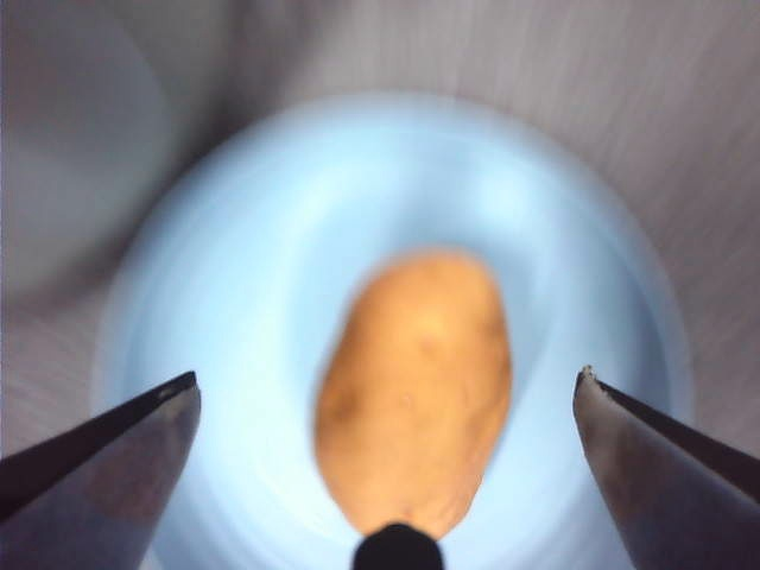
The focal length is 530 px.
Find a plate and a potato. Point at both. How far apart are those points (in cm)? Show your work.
Plate: pixel (236, 297), depth ~ 22.0 cm
Potato: pixel (415, 392), depth ~ 15.7 cm
Offset across the image ~ 7.5 cm
Depth offset = 22.0 - 15.7 = 6.3 cm
Straight-line distance = sqrt(offset across the image**2 + depth offset**2) = sqrt(7.5**2 + 6.3**2) = 9.8 cm
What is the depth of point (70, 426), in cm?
22.5
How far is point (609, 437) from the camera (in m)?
0.115
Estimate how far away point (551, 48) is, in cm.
23.8
